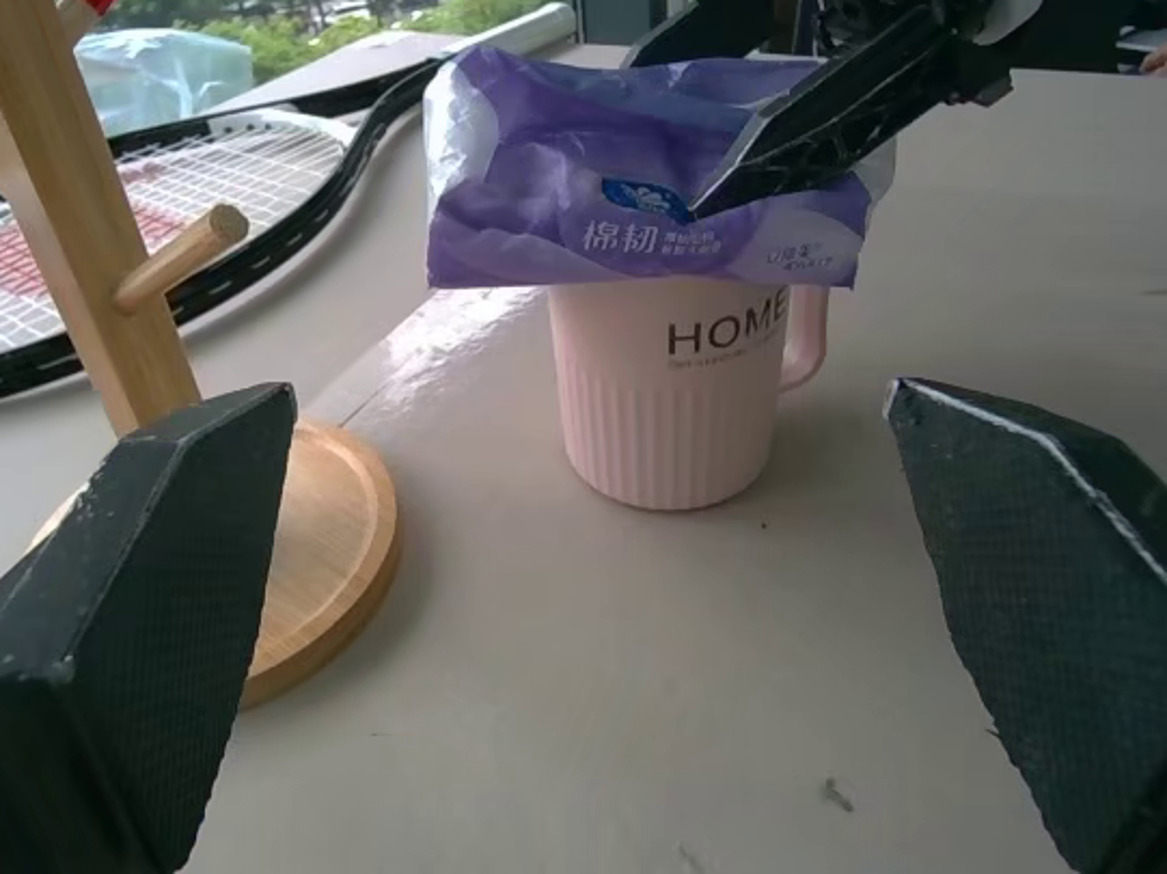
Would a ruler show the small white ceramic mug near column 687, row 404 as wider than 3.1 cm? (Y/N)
Y

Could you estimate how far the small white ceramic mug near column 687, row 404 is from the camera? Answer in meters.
The camera sees the small white ceramic mug near column 687, row 404 at a depth of 0.252 m.

